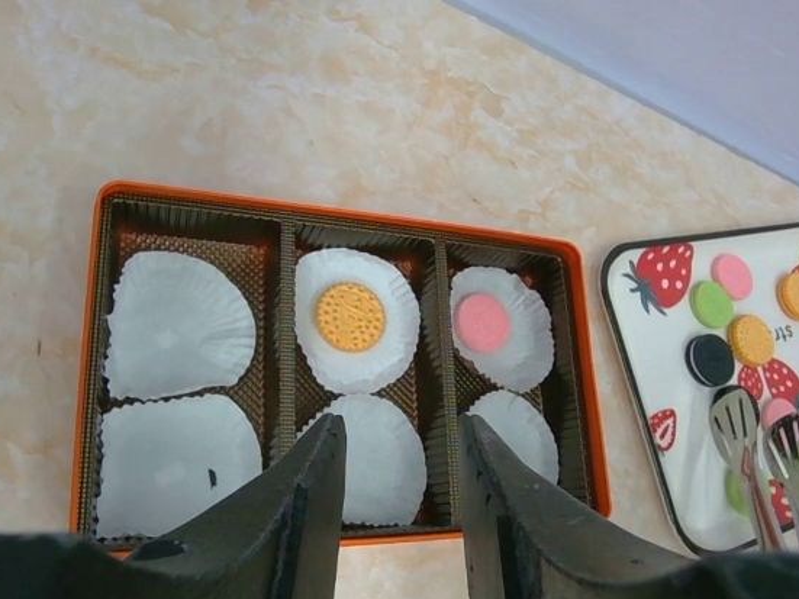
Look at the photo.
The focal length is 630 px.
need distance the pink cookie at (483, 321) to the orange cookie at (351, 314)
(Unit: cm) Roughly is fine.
10 cm
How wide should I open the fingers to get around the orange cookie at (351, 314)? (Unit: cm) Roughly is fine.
5 cm
